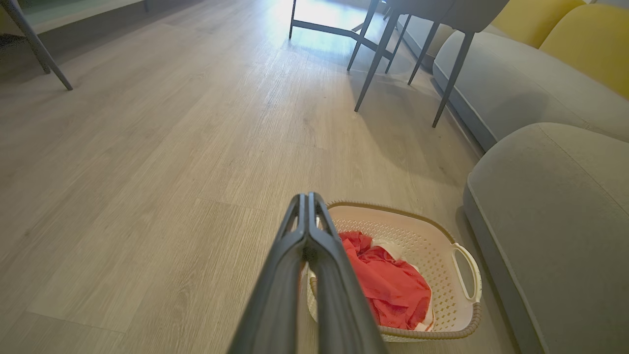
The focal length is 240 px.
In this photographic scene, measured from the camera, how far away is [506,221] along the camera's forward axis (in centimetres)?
53.7

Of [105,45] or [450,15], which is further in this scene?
[105,45]

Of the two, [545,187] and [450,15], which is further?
[450,15]

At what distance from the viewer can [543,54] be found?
3.811 ft

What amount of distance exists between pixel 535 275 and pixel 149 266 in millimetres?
769

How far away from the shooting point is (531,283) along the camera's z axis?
0.451 metres

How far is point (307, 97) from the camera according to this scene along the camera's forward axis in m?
1.126

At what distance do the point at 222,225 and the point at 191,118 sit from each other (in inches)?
18.60

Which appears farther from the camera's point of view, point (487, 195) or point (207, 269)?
point (487, 195)

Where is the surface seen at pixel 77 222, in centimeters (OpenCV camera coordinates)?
(-52.9, 12.1, 51.6)

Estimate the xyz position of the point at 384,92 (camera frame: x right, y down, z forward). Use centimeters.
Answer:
(39.2, -42.1, 132.3)

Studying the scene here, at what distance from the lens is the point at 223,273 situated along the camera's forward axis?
19.48 inches

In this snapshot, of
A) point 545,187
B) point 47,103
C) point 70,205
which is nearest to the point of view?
point 545,187

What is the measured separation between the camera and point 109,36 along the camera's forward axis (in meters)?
1.198

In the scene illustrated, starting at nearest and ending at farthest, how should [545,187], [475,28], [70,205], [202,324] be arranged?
[202,324]
[545,187]
[70,205]
[475,28]

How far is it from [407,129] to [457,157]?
0.238m

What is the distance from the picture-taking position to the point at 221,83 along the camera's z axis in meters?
1.064

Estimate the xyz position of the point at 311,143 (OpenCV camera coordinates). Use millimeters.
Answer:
(-8, -94, 881)

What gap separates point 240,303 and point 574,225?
0.636 metres

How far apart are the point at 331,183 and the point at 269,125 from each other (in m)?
0.342

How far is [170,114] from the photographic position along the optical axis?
842mm

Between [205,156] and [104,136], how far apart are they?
12.29 inches

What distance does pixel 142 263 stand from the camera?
1.569ft
